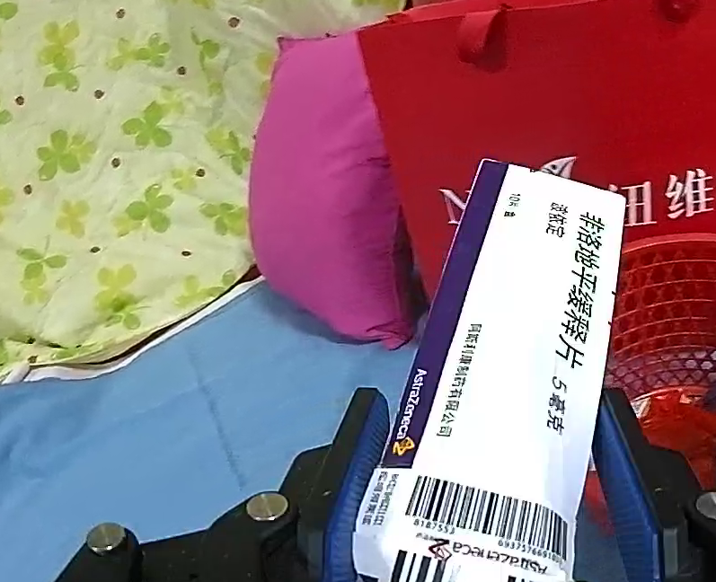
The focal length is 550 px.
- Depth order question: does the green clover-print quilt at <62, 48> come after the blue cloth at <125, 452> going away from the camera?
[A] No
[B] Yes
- [B]
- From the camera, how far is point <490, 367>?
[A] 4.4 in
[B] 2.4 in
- [A]
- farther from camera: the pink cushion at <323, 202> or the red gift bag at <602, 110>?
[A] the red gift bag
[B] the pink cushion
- [B]
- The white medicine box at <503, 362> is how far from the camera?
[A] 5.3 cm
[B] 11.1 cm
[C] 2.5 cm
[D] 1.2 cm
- [B]
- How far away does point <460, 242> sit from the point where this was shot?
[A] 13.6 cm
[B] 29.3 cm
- [A]
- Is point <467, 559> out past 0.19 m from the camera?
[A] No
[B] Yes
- [A]
